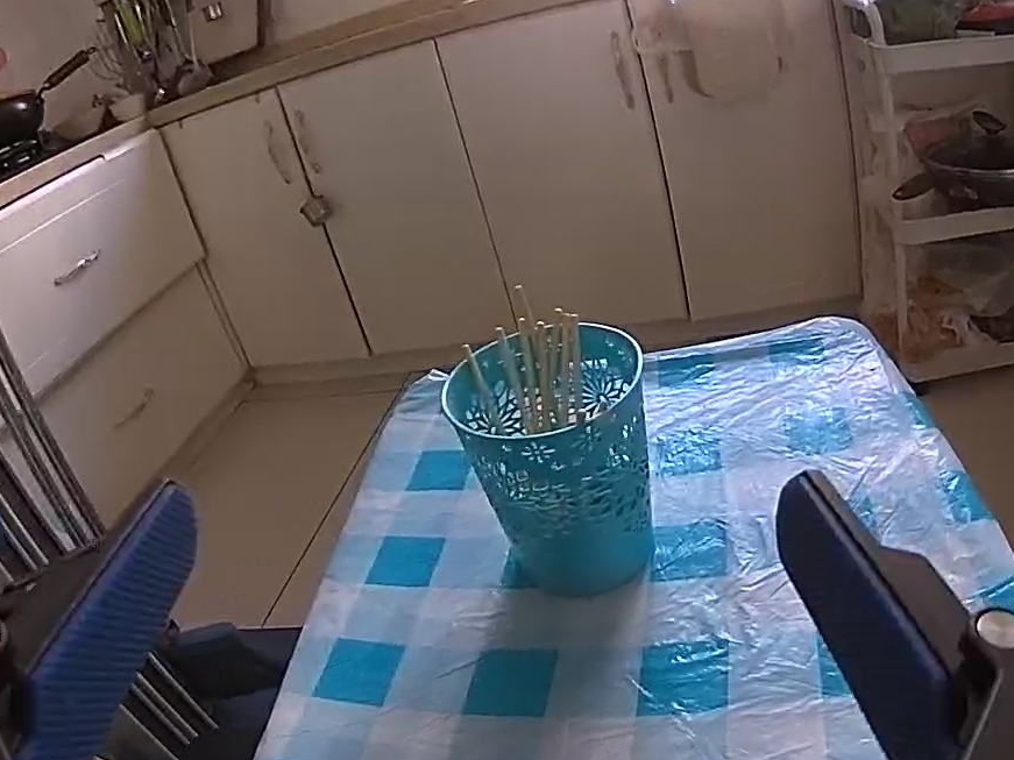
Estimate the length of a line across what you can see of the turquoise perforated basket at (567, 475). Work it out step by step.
Physical size ~ 10.4 cm
Opposite edges: (483, 485), (646, 446)
Apparent size = sqrt((646 - 483)**2 + (485 - 446)**2) = 168 px
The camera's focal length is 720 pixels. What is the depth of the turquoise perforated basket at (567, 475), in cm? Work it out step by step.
Distance = focal length * physical size / apparent size = 720 * 10.4 / 168 = 44.6 cm
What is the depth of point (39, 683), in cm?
6.3
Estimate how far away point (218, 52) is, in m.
1.816
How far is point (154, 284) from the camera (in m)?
1.472
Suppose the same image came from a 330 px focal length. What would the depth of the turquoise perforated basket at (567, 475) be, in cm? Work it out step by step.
Distance = focal length * physical size / apparent size = 330 * 10.4 / 168 = 20.4 cm
